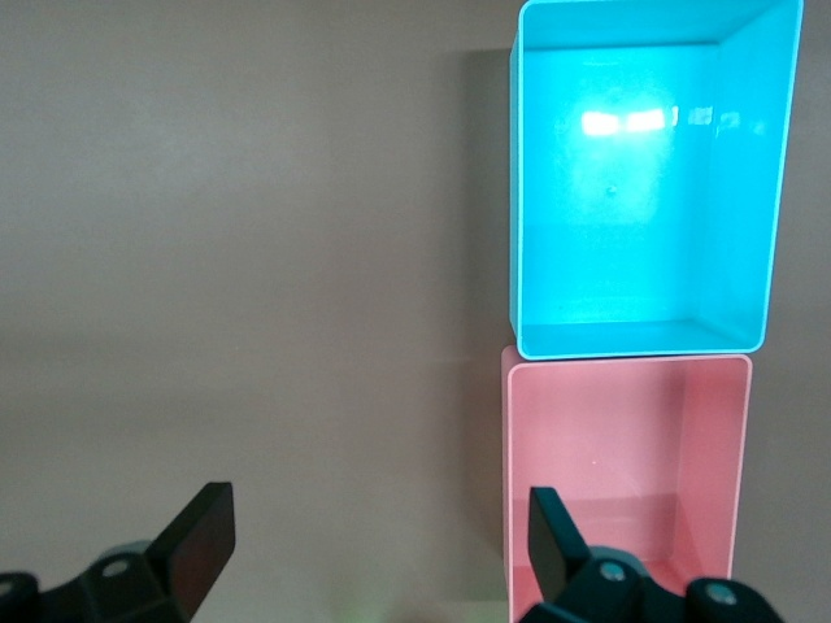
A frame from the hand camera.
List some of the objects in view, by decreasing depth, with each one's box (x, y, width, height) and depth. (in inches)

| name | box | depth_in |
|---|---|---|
| pink plastic bin | [502, 347, 250, 275] | 24.2 |
| blue plastic bin | [510, 0, 292, 360] | 21.2 |

